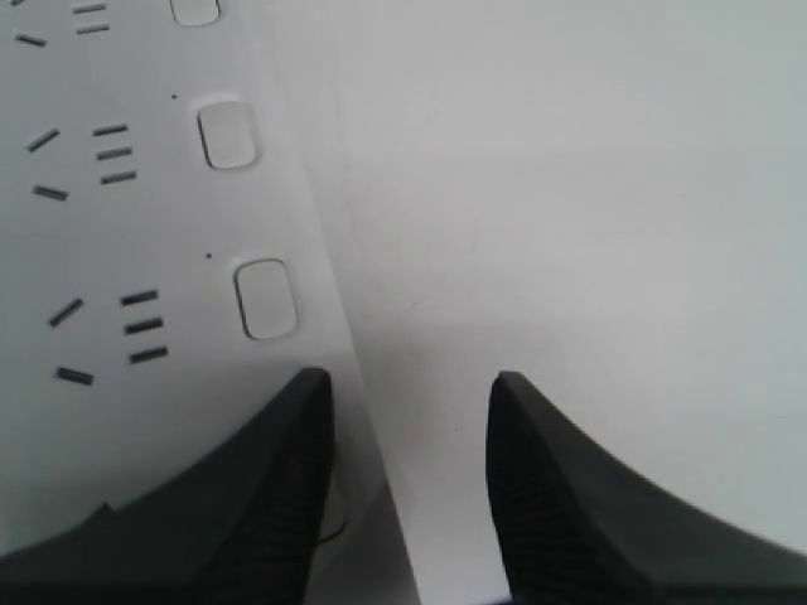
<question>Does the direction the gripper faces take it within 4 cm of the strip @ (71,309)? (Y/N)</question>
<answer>N</answer>
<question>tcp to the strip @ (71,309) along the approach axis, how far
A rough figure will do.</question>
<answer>1 cm</answer>
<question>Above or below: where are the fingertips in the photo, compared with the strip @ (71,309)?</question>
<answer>below</answer>
